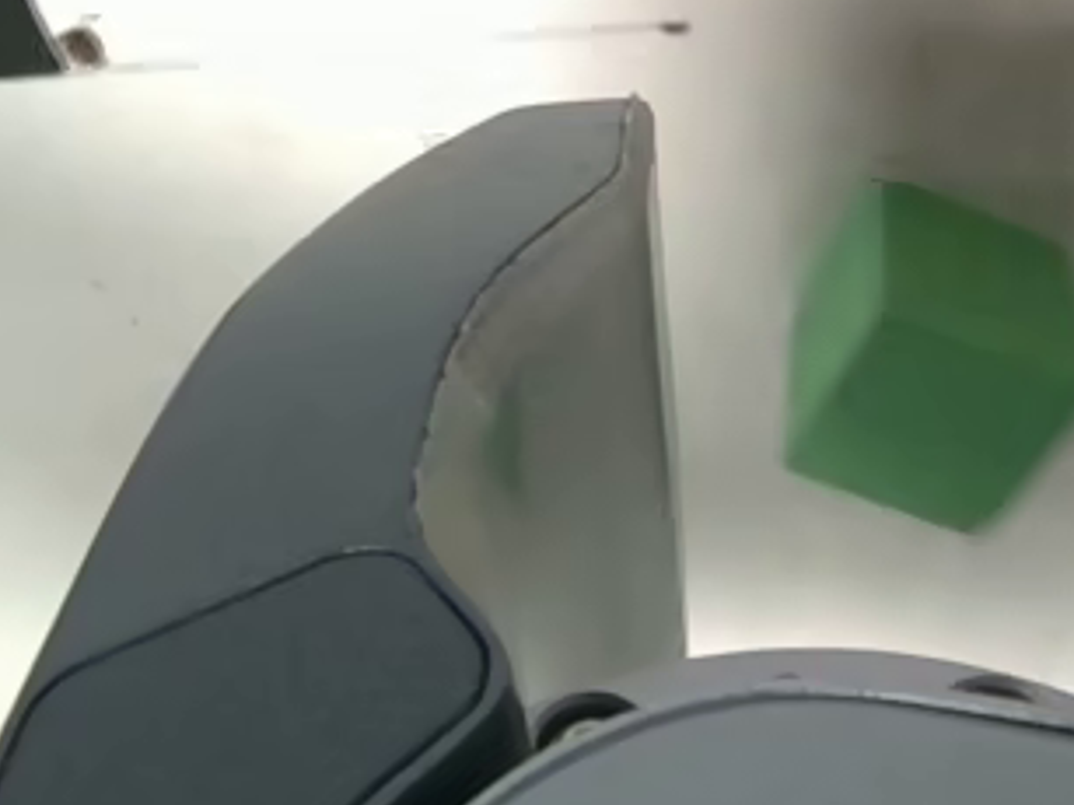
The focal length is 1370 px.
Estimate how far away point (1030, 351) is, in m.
0.221
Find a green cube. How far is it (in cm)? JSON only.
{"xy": [939, 358], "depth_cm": 22.1}
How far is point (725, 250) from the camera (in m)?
0.262
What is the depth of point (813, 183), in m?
0.251
